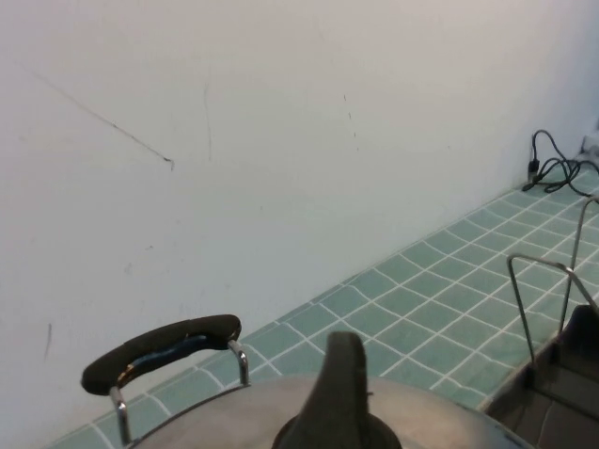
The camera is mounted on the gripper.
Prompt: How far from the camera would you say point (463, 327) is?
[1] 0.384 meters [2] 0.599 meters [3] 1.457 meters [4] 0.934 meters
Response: 2

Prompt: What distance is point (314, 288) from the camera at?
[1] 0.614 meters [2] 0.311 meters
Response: 1

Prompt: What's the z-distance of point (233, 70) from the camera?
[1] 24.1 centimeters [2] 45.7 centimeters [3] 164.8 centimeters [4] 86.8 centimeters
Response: 2

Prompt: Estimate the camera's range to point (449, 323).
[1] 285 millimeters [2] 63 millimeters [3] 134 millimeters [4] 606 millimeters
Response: 4

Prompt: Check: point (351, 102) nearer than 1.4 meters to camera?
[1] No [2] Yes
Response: 2

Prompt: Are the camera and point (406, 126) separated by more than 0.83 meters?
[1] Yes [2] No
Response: 2

